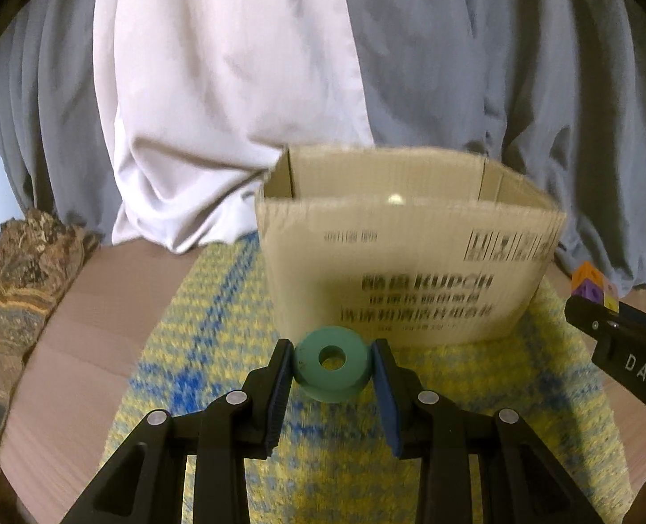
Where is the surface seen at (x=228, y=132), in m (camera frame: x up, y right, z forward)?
(0.199, -0.144, 0.367)

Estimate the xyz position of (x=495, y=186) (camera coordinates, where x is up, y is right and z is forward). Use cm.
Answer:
(8.7, 19.0, 25.1)

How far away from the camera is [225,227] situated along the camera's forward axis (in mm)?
414

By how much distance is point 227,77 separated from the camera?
325 mm

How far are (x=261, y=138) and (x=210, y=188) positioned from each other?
0.11 meters

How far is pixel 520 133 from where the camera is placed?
0.30m

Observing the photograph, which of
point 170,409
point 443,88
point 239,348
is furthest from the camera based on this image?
point 443,88

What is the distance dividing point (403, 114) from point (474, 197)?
7.40 inches

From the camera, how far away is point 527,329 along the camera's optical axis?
9.56 inches

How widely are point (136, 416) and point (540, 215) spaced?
0.38 m

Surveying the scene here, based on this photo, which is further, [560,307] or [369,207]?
[560,307]

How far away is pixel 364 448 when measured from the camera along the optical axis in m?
0.17

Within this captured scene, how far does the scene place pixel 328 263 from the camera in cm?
18.1

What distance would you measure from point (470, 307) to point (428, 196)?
14.7cm

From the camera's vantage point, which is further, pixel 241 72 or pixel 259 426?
pixel 241 72

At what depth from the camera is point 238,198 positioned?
1.361 ft

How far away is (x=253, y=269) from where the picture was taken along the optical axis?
0.36 meters

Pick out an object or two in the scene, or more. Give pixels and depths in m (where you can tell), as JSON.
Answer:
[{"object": "open cardboard box", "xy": [406, 260], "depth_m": 0.176}, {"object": "green ring", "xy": [332, 363]}, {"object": "brown patterned cloth", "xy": [19, 278]}]
